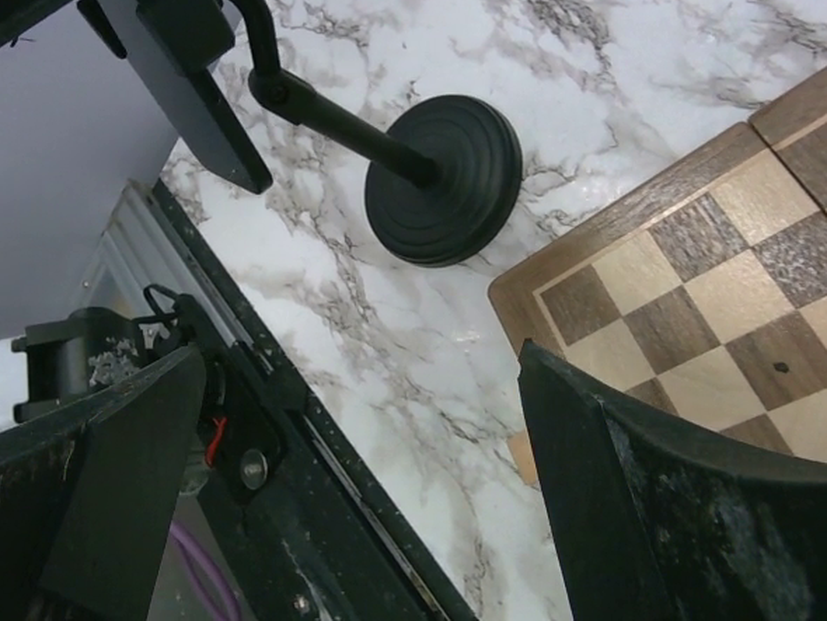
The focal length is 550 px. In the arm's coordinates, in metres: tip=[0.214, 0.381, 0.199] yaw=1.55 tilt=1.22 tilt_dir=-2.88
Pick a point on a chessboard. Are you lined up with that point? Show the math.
Chessboard: at (684, 297)
Spot straight below the gripper: (581, 392)
Offset right in the picture ≈ 0.058 m
Offset up in the picture ≈ 0.037 m
Picture right, in the arm's axes = (cos(yaw), sin(yaw)) = (cos(1.55), sin(1.55)) = (0.021, 1.000)
Picture up, in the arm's axes = (-sin(yaw), cos(yaw)) = (-1.000, 0.021)
Move = offset right × picture right + offset up × picture up = 0.058 × (0.021, 1.000) + 0.037 × (-1.000, 0.021) = (-0.036, 0.059) m
Goal = tip + move = (0.214, 0.381) + (-0.036, 0.059) = (0.178, 0.440) m
Distance to move = √((-0.036)² + 0.059²) = 0.069 m
Lined up (within 0.02 m)? 0.069 ≥ 0.02, so no
